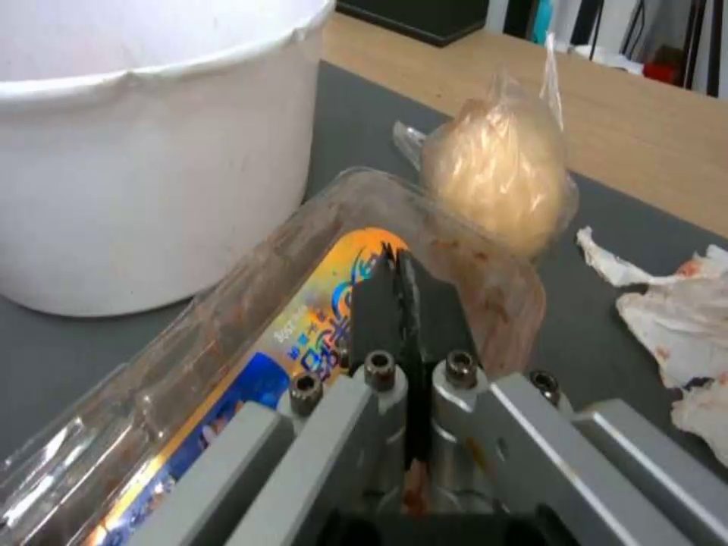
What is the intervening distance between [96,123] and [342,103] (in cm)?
25.1

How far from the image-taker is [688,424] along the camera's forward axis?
0.520 ft

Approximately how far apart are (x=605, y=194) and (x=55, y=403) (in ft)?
1.116

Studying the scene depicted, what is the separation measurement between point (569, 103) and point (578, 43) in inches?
33.95

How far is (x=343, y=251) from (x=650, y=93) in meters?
0.433

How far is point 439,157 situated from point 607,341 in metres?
0.114

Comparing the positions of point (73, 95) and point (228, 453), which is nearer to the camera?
point (228, 453)

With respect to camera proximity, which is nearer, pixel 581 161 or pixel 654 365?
pixel 654 365

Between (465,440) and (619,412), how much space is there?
0.031 m

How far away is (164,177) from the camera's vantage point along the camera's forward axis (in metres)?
0.143

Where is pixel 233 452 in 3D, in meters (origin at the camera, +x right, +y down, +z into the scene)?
(-0.024, 0.025, 0.067)

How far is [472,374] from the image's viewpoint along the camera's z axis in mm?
87

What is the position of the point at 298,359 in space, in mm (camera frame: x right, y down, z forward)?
(-23, 23, 125)

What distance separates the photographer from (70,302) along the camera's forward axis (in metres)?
0.170

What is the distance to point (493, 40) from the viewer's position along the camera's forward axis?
0.498m

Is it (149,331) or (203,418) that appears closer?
(203,418)

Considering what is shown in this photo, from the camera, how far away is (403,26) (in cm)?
48.9

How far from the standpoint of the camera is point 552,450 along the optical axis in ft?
0.203

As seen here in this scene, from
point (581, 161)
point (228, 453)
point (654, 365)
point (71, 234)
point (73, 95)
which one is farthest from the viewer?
point (581, 161)

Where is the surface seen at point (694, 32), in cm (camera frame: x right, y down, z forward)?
(165.1, -88.7, 185.3)

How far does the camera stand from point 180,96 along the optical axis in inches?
5.01

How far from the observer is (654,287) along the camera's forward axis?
7.88 inches

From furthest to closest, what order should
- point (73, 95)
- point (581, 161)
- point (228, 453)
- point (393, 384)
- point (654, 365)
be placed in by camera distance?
point (581, 161), point (654, 365), point (73, 95), point (393, 384), point (228, 453)
